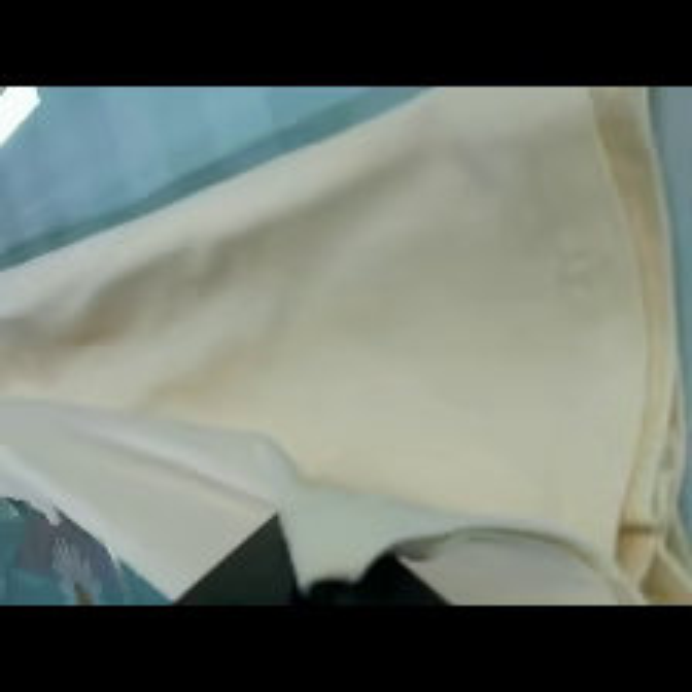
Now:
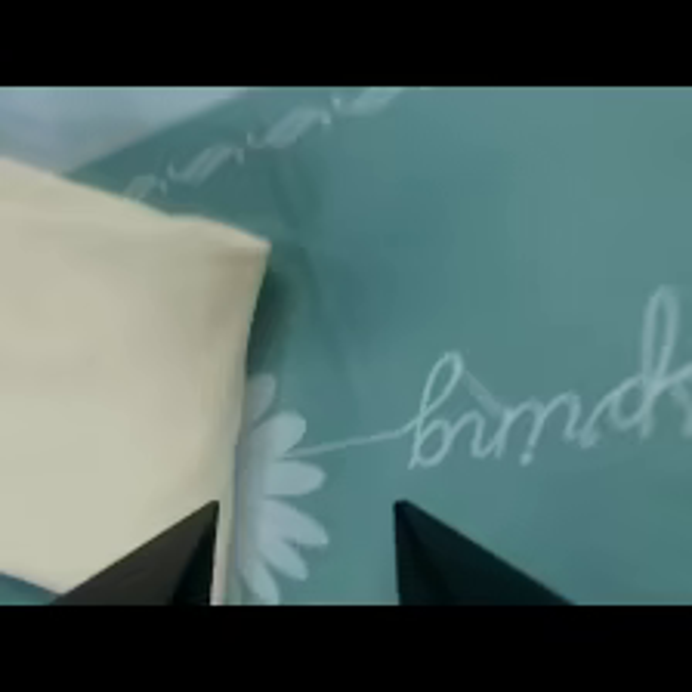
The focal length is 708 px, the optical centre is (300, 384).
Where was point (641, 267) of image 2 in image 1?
out of view
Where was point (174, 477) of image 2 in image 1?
out of view
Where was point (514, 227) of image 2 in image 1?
out of view
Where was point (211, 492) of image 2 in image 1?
out of view
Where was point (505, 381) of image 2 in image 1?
out of view
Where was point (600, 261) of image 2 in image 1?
out of view
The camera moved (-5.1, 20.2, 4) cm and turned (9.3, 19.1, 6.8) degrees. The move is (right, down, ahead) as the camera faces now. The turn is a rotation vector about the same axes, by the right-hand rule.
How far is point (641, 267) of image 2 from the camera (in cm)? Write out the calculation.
Match in image 1: out of view, so can't triangulate
Estimated depth ~ 20.4 cm
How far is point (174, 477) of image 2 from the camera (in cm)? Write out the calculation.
Match in image 1: out of view, so can't triangulate
Estimated depth ~ 29.1 cm
